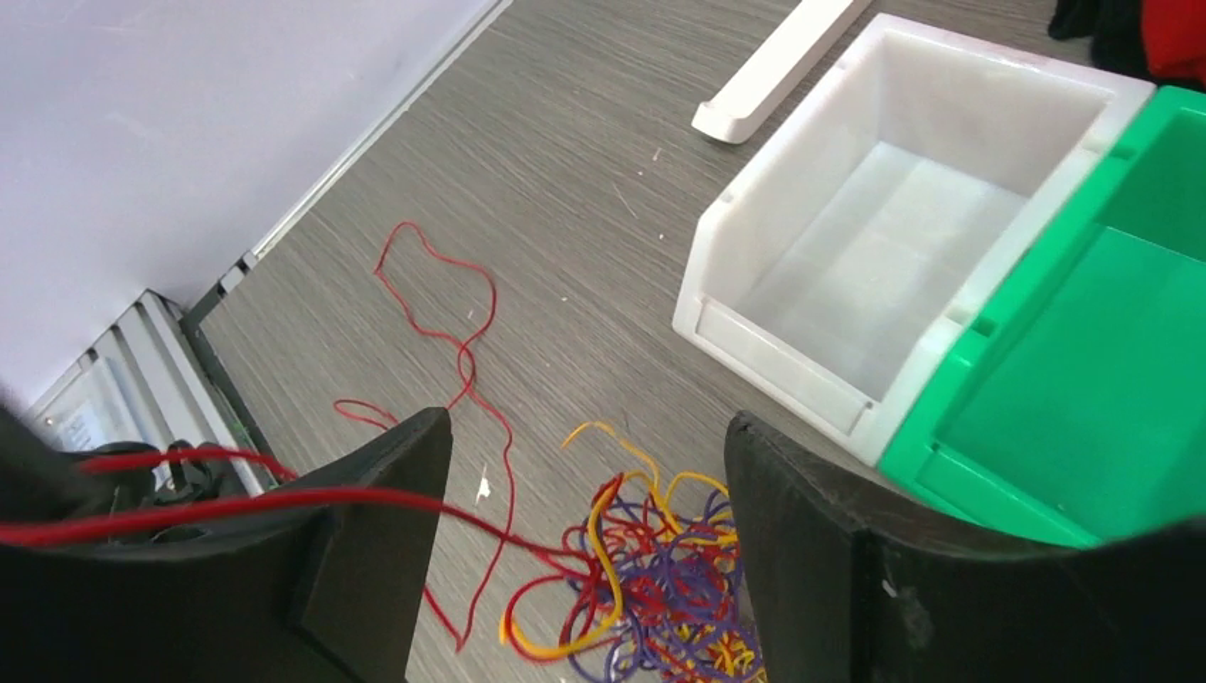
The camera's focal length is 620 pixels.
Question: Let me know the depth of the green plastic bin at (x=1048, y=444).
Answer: About 26.9 cm.

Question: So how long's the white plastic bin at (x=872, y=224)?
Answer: About 18.4 cm.

